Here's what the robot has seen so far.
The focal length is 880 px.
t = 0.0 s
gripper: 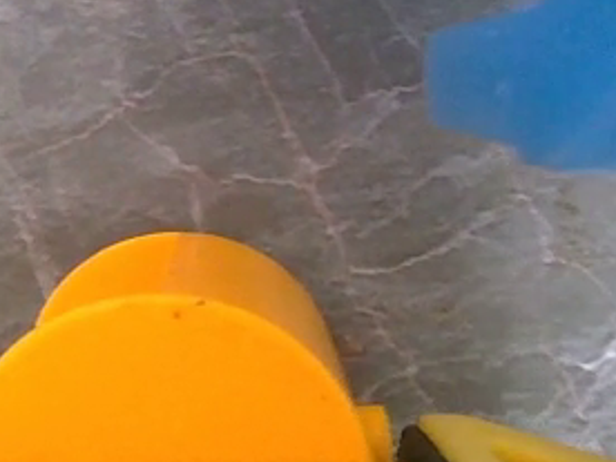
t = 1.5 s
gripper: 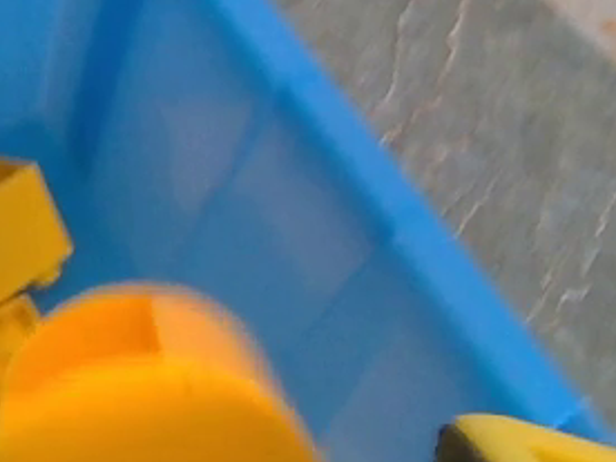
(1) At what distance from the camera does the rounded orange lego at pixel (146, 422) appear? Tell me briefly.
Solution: Close to 7.8 centimeters.
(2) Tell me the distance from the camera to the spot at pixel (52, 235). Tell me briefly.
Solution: The spot at pixel (52, 235) sits about 23.8 centimeters away.
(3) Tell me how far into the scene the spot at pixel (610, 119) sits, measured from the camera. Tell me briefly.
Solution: 37.1 centimeters.
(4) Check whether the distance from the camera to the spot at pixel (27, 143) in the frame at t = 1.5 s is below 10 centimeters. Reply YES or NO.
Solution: NO.
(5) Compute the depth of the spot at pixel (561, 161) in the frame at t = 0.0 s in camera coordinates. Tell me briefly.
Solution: Approximately 11.0 centimeters.
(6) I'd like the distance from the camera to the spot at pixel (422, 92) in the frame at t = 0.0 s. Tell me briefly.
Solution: Roughly 10.7 centimeters from the viewpoint.
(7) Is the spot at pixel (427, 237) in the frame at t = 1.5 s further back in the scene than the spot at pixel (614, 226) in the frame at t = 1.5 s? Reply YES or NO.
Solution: NO.
